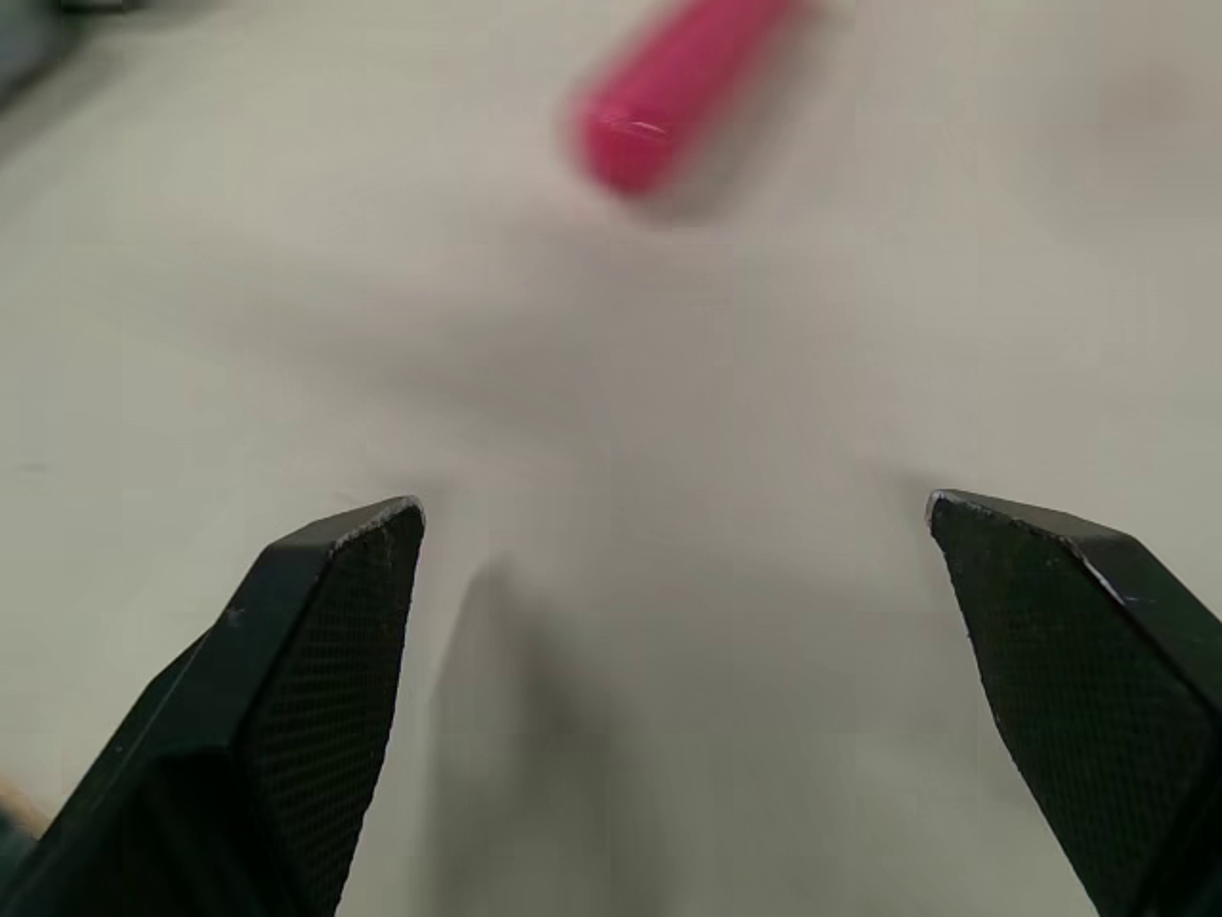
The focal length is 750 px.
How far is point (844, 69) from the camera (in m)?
0.154
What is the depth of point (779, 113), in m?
0.148
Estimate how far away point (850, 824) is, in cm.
8.0
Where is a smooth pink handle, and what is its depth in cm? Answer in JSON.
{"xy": [642, 119], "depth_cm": 12.9}
